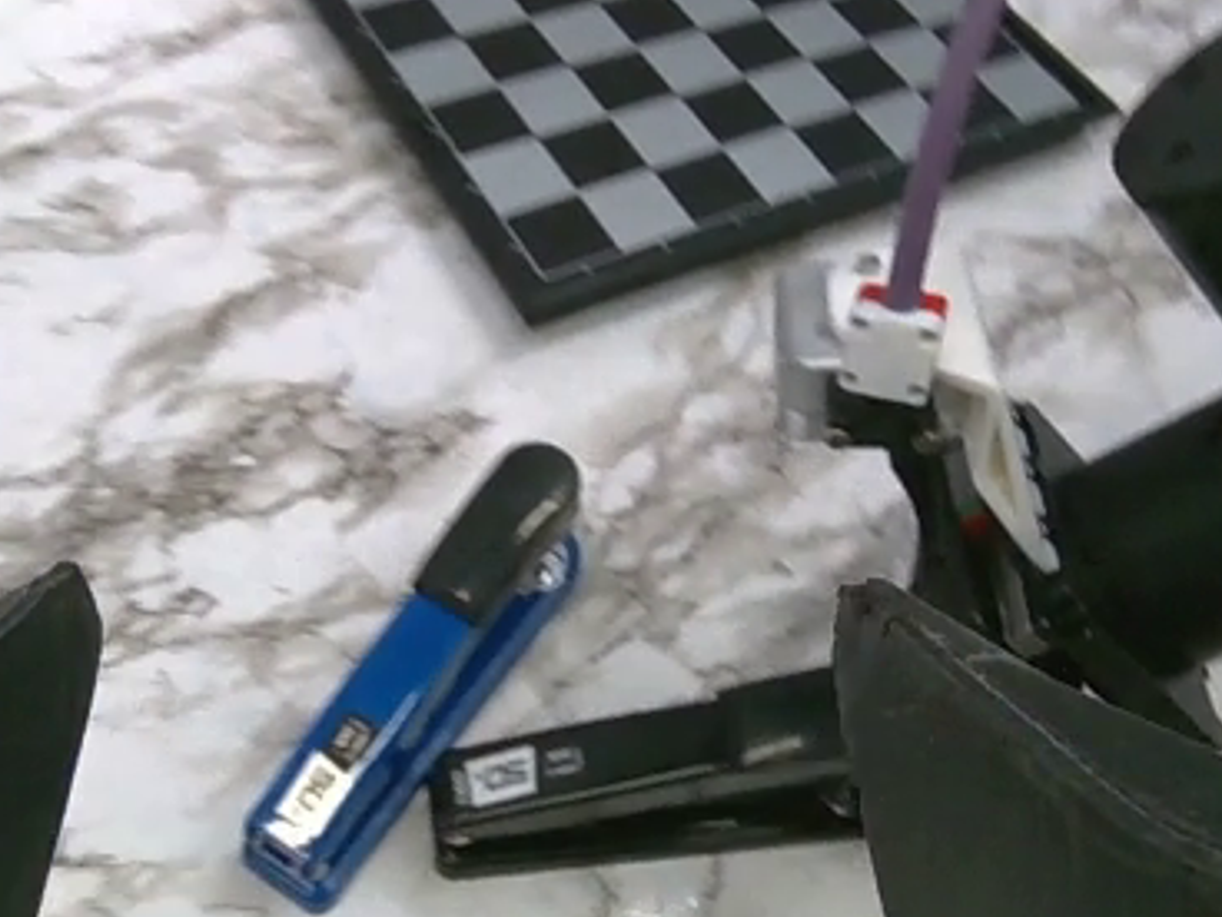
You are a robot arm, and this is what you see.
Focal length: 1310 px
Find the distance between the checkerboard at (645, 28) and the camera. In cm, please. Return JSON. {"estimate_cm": 59.7}
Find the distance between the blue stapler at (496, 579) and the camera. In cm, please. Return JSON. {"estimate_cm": 38.5}
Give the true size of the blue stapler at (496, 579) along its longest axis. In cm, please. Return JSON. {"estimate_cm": 15.2}
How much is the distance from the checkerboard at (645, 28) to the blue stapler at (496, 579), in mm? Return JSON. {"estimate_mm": 320}
